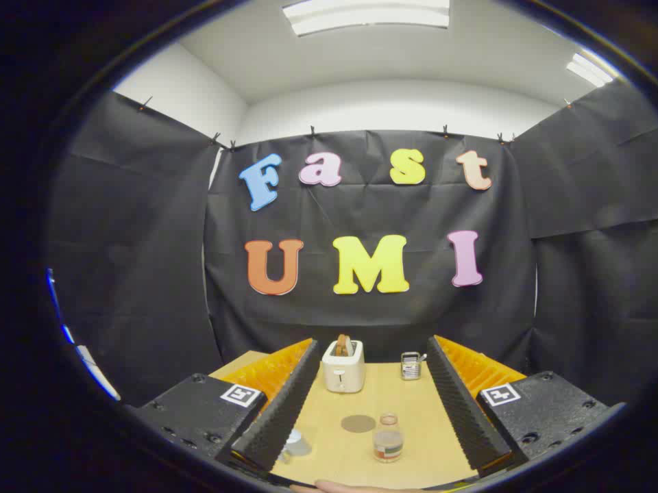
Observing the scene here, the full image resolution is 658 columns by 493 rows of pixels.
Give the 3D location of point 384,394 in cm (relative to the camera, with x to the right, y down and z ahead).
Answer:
(15.2, 55.9, 56.7)

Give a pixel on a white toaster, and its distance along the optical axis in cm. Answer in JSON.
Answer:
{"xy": [343, 366], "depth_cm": 59.6}

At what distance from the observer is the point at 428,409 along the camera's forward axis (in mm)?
435

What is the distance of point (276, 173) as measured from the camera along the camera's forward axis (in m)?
1.216

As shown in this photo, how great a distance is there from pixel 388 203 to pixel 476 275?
1.915ft

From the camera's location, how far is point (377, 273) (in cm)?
97.4

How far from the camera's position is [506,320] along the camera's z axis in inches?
30.90

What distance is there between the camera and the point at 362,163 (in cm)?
111.2

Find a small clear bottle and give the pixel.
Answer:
(388, 438)

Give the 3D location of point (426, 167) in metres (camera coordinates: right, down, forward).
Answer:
(0.498, -0.494, 1.046)

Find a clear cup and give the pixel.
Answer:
(296,444)

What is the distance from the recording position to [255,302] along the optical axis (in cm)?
106.9

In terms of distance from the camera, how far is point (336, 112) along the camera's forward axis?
1.318 metres

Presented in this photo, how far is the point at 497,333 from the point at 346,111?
1.805m

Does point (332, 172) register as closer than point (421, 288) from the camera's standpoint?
No

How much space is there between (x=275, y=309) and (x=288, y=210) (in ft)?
1.874

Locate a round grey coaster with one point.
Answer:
(357, 423)

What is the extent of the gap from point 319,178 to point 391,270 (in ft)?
2.161

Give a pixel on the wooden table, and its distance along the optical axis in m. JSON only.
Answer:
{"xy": [408, 400], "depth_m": 0.511}

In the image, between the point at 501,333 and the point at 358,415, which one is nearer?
the point at 358,415

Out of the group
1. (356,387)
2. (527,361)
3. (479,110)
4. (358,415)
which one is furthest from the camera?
(479,110)

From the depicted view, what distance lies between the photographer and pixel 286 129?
1.370m
